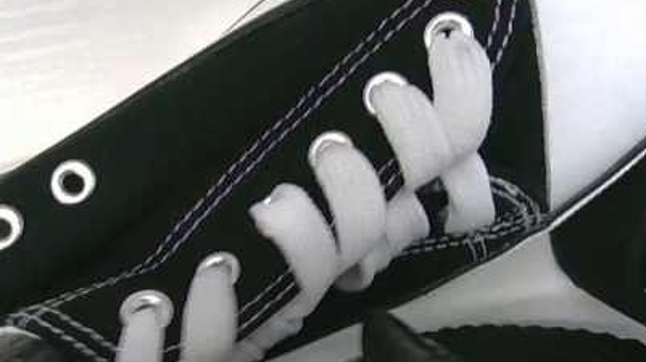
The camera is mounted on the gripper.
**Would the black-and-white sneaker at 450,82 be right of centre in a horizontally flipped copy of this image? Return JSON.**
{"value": "no"}

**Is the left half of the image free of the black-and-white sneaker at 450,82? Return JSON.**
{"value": "yes"}

